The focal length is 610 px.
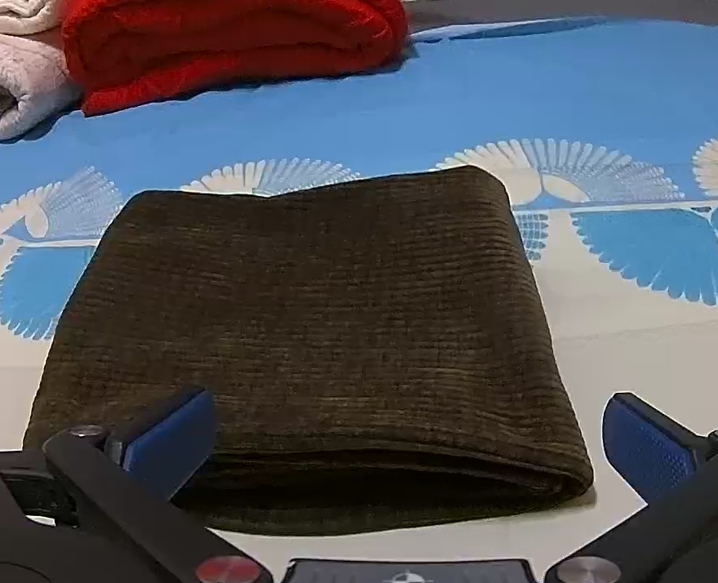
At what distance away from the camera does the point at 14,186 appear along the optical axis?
81.2 centimetres

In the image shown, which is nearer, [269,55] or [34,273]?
[34,273]

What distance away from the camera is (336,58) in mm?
947

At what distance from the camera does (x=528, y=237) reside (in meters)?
0.544

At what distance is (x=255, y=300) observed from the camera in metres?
0.427

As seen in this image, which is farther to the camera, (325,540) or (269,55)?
(269,55)

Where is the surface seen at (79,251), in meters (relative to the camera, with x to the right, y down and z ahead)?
(-0.312, -0.041, 0.630)

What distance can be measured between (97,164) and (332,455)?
2.201 feet

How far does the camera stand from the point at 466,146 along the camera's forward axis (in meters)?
0.706

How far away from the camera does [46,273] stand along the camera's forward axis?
0.603 meters

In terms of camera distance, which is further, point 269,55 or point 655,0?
point 655,0

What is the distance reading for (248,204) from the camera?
1.603ft

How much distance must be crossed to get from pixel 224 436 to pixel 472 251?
0.215m

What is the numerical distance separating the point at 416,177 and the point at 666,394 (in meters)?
0.255

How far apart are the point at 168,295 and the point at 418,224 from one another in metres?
0.191

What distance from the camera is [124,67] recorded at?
0.956 m

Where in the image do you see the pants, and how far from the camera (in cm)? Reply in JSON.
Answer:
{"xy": [318, 325], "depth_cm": 40.6}

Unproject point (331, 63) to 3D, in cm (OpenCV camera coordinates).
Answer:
(-5.0, -37.3, 95.4)
